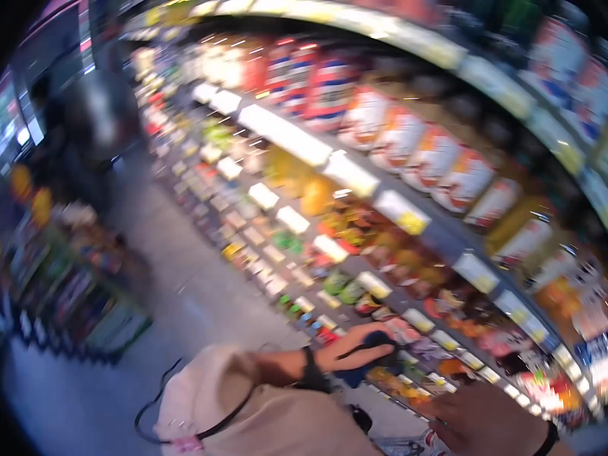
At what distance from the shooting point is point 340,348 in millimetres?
372

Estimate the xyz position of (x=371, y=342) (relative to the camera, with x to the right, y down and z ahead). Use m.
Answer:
(0.116, 0.204, 0.366)

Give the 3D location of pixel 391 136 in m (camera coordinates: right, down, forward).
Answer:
(0.139, -0.151, 0.341)

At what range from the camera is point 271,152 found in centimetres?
59.8

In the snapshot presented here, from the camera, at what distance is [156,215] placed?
163.9cm

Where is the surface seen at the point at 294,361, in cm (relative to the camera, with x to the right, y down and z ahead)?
(-2.2, 23.6, 36.6)

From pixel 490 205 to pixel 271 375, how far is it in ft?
1.550

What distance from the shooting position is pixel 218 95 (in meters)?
0.514

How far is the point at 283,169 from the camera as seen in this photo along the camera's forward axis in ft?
2.022

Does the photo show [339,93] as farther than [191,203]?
No

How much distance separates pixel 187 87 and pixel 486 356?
1.173 m

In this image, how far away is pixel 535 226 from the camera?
0.214 meters

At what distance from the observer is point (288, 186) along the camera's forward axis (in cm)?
64.0

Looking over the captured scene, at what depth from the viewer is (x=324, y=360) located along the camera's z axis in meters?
0.361

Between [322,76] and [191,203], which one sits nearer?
[322,76]

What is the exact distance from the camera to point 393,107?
1.015 feet

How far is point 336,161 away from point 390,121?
127 mm

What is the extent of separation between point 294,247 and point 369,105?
58.2 centimetres

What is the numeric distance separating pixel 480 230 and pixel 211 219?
4.778 ft

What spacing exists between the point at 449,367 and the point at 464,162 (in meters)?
0.720
